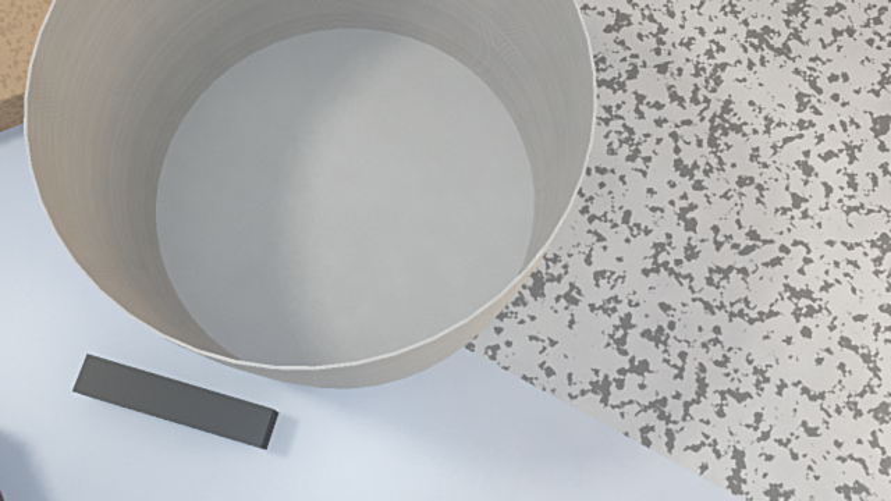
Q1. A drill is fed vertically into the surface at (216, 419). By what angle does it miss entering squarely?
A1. 0°.

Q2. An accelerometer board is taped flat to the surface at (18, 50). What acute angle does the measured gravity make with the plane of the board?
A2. 90°.

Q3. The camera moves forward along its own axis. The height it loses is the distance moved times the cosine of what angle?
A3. 16°.

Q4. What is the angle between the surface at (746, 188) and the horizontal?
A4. 0°.

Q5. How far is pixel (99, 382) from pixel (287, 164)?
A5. 14.0 centimetres.

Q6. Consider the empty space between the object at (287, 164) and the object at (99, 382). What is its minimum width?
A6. 1.3 centimetres.

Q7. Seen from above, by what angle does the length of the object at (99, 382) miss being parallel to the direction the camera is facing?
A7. 74°.

